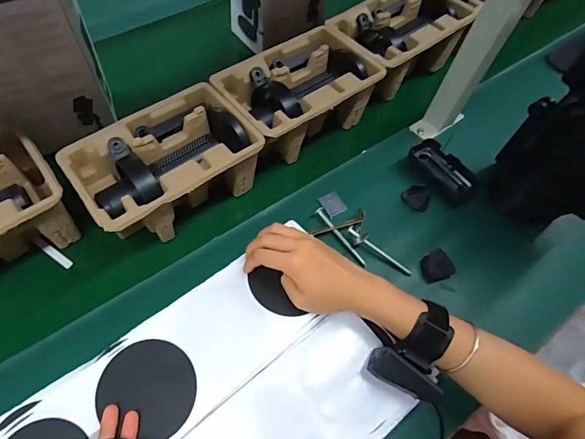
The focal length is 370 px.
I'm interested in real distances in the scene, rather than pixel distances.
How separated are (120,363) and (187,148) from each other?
0.272m

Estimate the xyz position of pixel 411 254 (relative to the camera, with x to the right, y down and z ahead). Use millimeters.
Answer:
(162, 48, 532)

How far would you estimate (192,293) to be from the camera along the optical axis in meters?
0.412

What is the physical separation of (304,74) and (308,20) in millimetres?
205

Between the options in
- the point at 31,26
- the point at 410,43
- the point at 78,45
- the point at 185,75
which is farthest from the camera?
the point at 185,75

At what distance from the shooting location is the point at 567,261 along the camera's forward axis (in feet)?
1.747

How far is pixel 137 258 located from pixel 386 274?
0.342 m

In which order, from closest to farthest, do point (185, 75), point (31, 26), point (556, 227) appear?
1. point (31, 26)
2. point (556, 227)
3. point (185, 75)

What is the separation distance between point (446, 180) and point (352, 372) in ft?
1.098

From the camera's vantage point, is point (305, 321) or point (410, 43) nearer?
point (305, 321)

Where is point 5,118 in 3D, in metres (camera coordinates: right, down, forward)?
(-0.388, -0.136, 0.471)

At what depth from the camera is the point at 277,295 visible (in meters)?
0.418

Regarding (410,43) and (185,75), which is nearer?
(410,43)

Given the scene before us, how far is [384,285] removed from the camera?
0.410 m

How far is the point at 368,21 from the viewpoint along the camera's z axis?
639 mm

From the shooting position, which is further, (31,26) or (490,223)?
(490,223)

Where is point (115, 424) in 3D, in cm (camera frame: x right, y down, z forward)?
(-16.4, 19.0, 33.3)

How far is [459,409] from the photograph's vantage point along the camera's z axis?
0.407 meters

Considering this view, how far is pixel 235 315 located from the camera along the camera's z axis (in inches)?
15.98

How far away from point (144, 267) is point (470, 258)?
453mm

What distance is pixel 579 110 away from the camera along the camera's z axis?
42.4 cm

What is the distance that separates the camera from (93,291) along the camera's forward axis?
47.9cm

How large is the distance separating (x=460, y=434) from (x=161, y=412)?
84.8 centimetres
